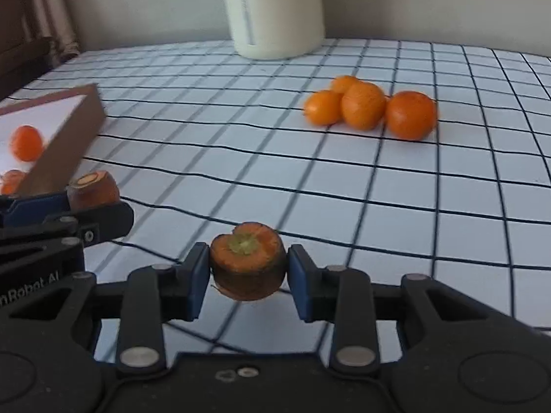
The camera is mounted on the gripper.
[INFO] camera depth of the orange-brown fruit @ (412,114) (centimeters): 25.6
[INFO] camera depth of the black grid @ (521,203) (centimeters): 19.3
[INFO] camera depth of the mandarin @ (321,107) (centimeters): 30.2
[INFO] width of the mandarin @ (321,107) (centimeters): 3.2
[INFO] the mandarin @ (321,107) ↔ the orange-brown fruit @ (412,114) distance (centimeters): 7.7
